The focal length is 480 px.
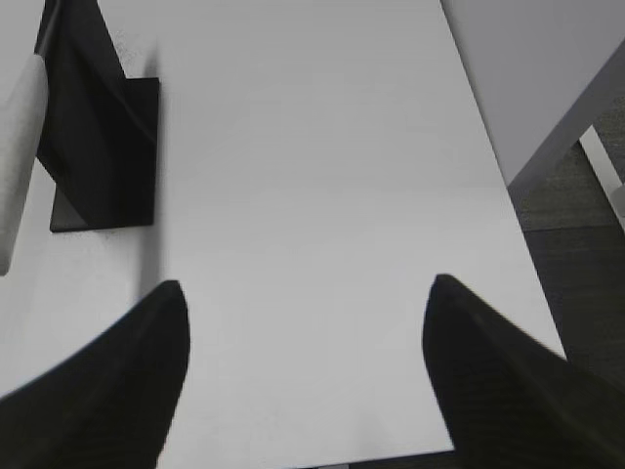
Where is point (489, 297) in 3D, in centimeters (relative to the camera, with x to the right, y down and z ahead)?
(13.9, 6.4, 38.2)

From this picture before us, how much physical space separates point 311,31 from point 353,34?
0.04 metres

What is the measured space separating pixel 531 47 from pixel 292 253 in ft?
0.81

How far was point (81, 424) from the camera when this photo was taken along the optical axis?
6.8 cm

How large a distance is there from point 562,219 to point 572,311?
23.3cm

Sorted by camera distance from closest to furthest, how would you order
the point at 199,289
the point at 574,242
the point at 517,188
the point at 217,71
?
1. the point at 199,289
2. the point at 517,188
3. the point at 217,71
4. the point at 574,242

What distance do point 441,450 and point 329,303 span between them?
4.98 inches

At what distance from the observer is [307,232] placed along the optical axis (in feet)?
1.31

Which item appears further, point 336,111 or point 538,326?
point 336,111

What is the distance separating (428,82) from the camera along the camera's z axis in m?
0.48

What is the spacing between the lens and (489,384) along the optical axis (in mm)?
87

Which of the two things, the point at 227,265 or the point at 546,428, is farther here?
the point at 227,265

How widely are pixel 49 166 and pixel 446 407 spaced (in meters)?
0.29

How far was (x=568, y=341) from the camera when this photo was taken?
1.04 m

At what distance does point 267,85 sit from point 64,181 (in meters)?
0.21

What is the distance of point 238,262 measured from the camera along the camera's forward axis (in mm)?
383

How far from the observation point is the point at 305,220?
1.325 ft

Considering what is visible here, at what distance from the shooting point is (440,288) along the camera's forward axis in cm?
11.1

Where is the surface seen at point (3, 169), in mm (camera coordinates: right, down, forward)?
(-155, -23, 241)

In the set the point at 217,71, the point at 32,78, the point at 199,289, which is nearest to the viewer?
the point at 32,78

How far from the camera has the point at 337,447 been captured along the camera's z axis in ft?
1.07

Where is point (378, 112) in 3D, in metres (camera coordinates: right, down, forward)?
(0.061, -0.100, 0.461)

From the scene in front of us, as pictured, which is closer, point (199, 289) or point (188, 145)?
point (199, 289)
